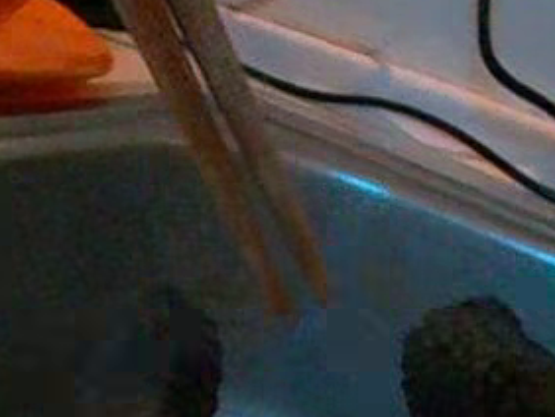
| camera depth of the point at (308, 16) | 50.7 cm. |
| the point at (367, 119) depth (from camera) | 48.1 cm. |
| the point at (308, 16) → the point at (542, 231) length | 21.3 cm. |
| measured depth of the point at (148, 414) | 7.1 cm. |
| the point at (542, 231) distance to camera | 37.7 cm. |
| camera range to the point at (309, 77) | 50.3 cm. |
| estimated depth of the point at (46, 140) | 33.0 cm. |
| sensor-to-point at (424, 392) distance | 9.3 cm. |
